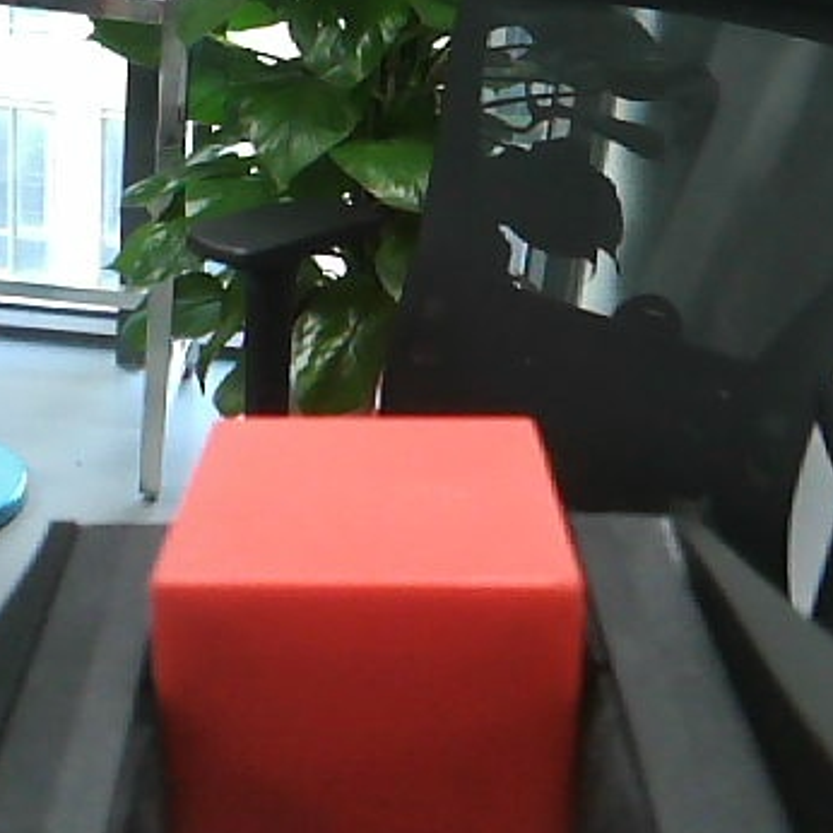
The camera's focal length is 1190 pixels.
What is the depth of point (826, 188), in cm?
108.9
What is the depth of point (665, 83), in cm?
114.6
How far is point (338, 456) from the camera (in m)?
0.10
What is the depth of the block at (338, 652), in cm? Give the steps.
True size ~ 3.2 cm
Edges: (152, 652), (586, 652)
Apparent size = 586 - 152 = 434 px
Distance = focal length * true size / apparent size = 1190 * 3.2 / 434 = 8.8 cm
